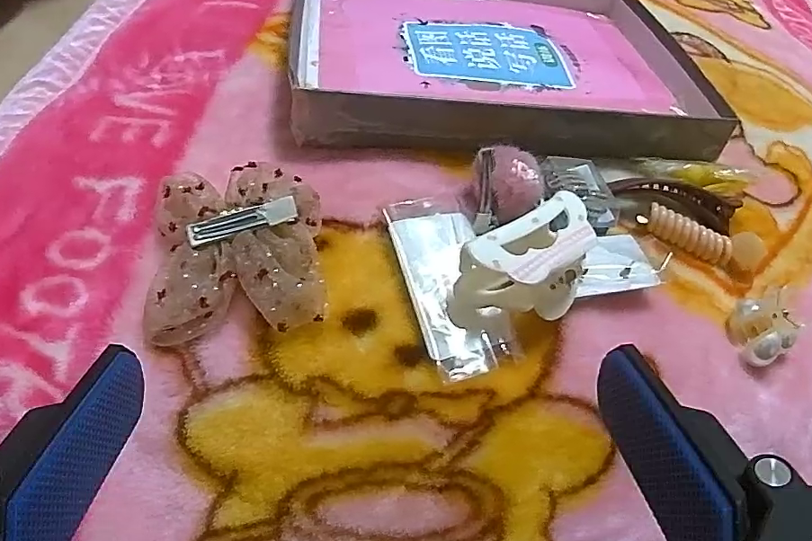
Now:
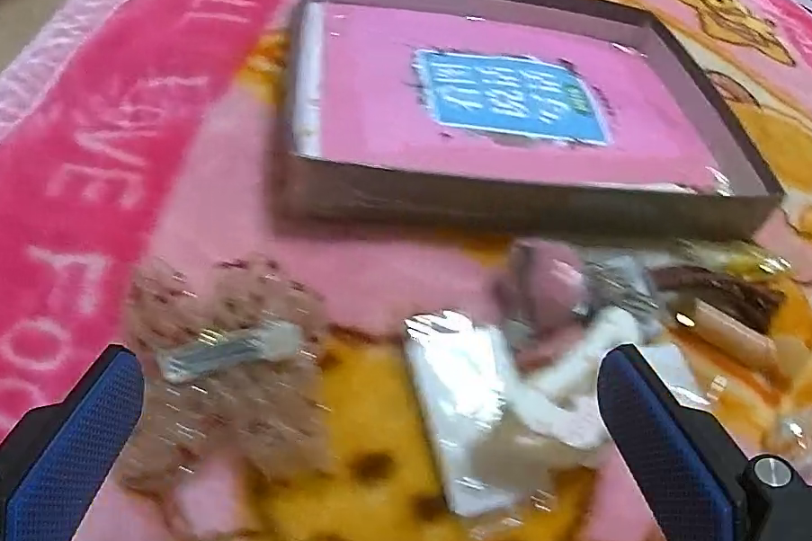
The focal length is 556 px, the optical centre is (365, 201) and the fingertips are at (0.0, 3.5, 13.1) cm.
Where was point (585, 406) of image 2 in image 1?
[533, 255]
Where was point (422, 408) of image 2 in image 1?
[403, 275]
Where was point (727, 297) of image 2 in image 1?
[684, 202]
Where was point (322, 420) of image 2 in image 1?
[317, 272]
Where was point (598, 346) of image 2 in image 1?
[546, 214]
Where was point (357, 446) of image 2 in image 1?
[348, 305]
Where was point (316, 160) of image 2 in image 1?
[313, 91]
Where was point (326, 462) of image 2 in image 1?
[320, 306]
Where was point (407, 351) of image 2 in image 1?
[391, 232]
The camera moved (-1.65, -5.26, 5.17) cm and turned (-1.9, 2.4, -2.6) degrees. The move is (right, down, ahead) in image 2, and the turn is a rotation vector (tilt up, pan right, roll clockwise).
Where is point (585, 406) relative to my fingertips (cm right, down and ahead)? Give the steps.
Same point in image 1: (533, 255)
Lens distortion: too large to triangulate
Estimated depth ≈ 16.8 cm
Right of the camera ≈ 7.4 cm
Down from the camera ≈ 6.9 cm
From the fingertips = (right, down, depth) - fingertips = (7.4, 6.9, 16.8) - (0.0, 3.5, 13.1) = (7.4, 3.4, 3.7) cm
Between the fingers? no
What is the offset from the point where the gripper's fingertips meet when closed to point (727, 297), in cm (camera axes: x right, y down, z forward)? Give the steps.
Same point in image 1: (684, 202)
Lens distortion: too large to triangulate
Estimated depth ≈ 24.7 cm
Right of the camera ≈ 19.3 cm
Down from the camera ≈ 5.1 cm
From the fingertips = (right, down, depth) - fingertips = (19.3, 5.1, 24.7) - (0.0, 3.5, 13.1) = (19.3, 1.6, 11.6) cm
Between the fingers? no
